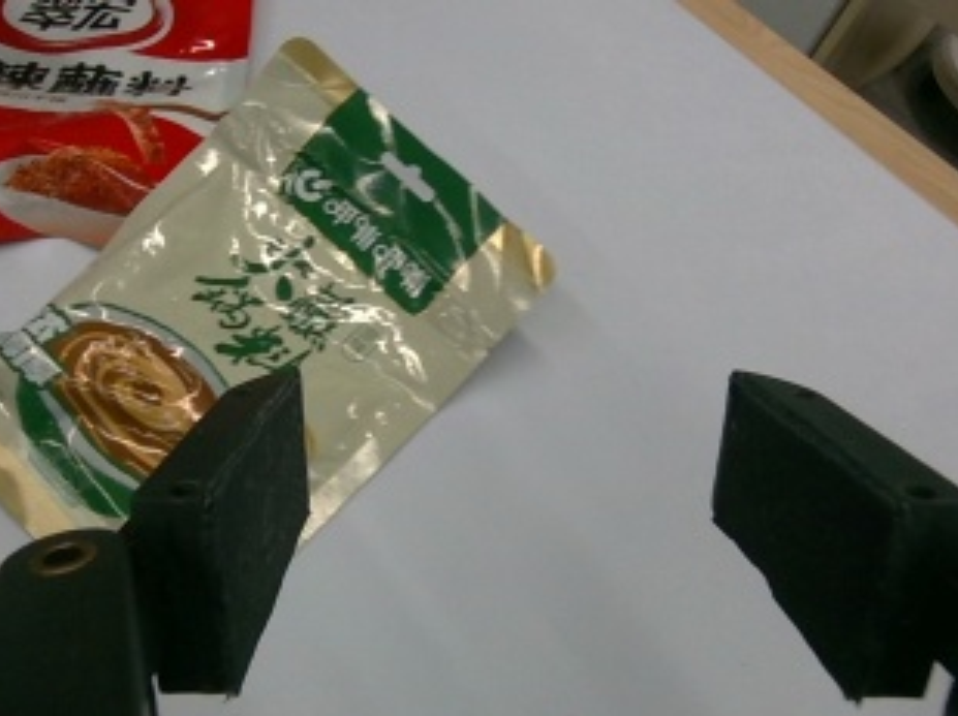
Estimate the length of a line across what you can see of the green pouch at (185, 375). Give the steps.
Actual size ~ 17.5 cm
Endpoints: (20, 523), (433, 153)
Size in the image = sqrt((433 - 20)**2 + (523 - 153)**2) = 554 px
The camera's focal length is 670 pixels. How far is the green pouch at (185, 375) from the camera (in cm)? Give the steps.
Distance = focal length * actual size / size in the image = 670 * 17.5 / 554 = 21.2 cm
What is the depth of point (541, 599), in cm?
20.8
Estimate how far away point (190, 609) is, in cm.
7.0
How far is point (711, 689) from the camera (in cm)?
20.3
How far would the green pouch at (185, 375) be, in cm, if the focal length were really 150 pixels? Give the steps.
Distance = focal length * actual size / size in the image = 150 * 17.5 / 554 = 4.7 cm
